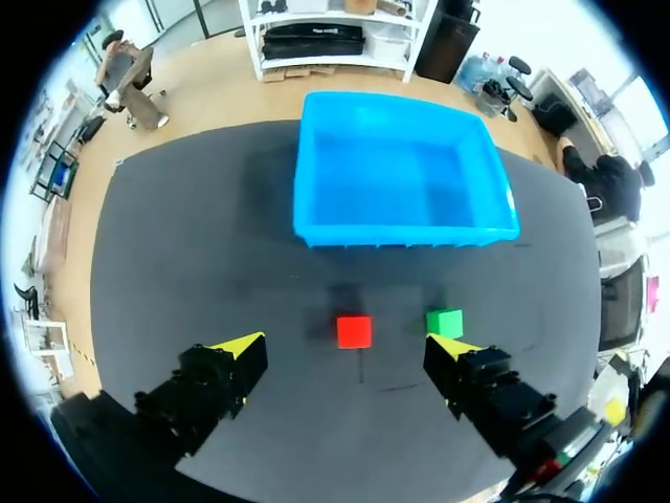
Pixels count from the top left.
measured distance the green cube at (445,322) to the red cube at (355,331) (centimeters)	9.2
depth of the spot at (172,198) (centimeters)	22.6
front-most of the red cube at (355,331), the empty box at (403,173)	red cube
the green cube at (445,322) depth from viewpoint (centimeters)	19.9
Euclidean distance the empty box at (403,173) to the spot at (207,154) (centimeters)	27.3
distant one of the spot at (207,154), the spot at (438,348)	spot at (207,154)
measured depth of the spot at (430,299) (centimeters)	23.2
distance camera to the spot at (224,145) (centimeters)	25.3
